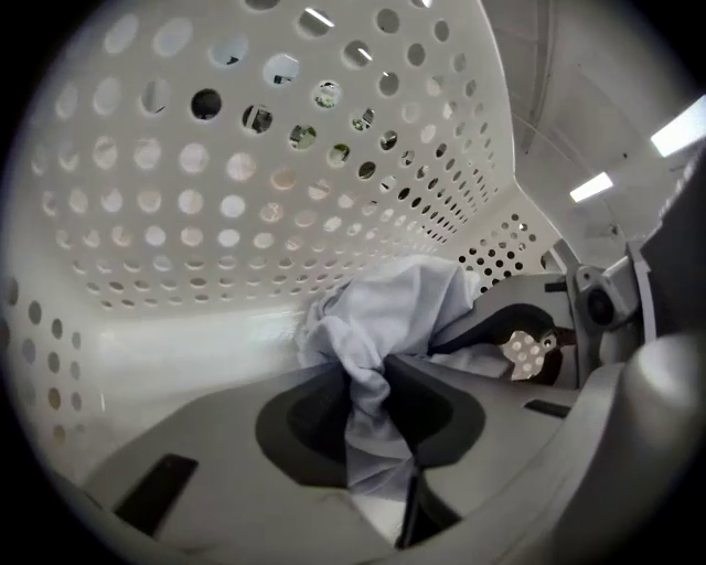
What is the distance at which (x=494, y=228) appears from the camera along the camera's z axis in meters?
0.158

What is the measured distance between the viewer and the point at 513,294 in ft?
0.288

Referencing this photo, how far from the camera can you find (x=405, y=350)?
11.6 centimetres

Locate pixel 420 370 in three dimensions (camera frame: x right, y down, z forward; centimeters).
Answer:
(3.1, 4.9, 7.9)

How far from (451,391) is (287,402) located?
0.221 ft

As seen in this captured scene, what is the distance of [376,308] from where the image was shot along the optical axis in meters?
0.120

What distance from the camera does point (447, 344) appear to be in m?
0.121

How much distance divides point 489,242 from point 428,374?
17.2cm

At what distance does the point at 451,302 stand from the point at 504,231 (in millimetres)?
118

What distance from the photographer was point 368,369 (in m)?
0.096

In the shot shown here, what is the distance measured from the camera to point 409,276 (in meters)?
0.124

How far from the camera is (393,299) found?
0.405 feet

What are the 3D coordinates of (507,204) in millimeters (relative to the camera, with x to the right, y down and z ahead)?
(164, -82, 143)

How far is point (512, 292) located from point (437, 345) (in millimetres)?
69

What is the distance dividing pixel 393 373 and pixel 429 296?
0.064 metres

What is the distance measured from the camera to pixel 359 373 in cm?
9.2

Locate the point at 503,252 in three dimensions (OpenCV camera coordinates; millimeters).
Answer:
(161, -28, 156)

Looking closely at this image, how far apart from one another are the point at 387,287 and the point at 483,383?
0.086 metres
